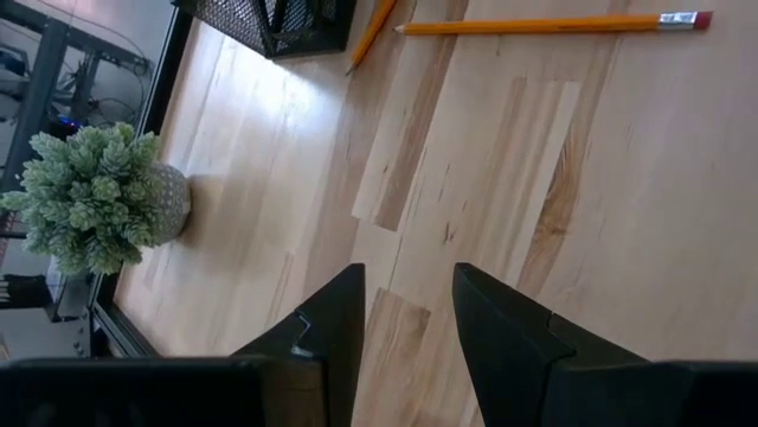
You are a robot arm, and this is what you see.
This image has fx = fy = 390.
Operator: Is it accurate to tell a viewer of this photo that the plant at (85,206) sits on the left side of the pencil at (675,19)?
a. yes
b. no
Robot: a
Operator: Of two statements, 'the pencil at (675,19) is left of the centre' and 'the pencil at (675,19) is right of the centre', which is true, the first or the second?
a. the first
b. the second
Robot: b
